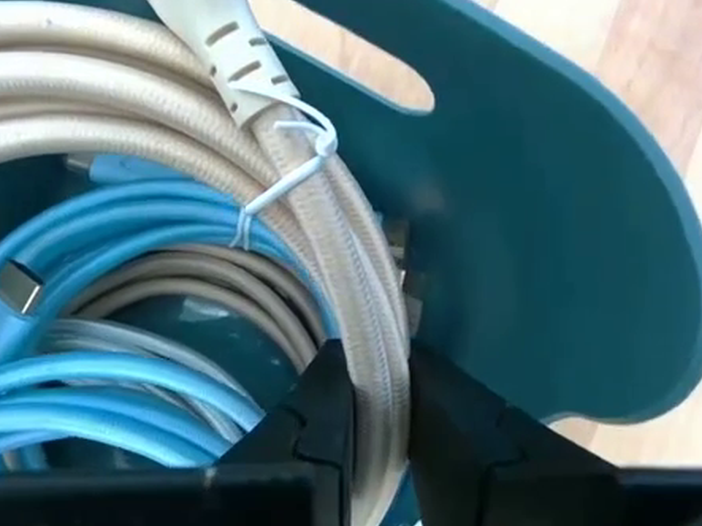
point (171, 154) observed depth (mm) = 85
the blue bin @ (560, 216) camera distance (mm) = 105
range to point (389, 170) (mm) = 140
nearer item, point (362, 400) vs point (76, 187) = point (362, 400)
